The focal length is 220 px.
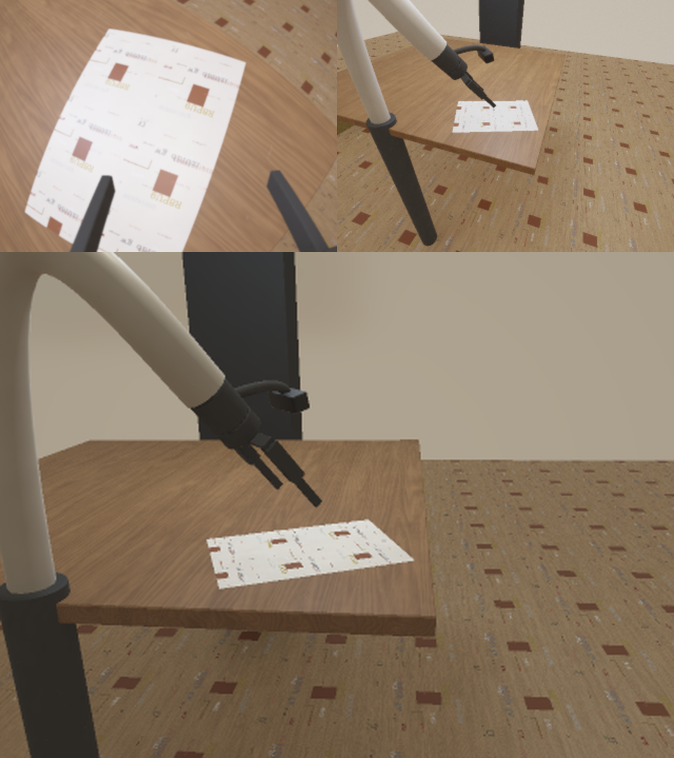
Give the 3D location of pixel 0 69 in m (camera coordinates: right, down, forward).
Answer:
(-0.319, -0.110, 0.315)

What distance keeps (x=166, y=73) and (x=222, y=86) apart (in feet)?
0.240

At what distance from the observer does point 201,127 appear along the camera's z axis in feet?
0.813

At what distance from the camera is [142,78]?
0.274 meters

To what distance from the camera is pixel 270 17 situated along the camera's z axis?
1.347 m

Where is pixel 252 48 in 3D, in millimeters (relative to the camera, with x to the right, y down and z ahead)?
(539, -512, 1273)

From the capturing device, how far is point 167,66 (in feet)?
0.904

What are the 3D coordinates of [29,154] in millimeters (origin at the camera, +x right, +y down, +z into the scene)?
(-195, 38, 259)

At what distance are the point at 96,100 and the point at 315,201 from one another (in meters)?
1.235

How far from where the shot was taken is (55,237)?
0.731 feet

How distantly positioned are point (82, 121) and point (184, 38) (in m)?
0.179

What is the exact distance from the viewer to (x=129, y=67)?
281 mm

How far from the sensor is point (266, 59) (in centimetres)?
124.0

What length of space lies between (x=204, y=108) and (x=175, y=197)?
0.110 m

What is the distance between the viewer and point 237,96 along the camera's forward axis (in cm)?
25.5

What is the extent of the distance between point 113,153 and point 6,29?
40.0 centimetres

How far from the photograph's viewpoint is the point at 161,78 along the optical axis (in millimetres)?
271
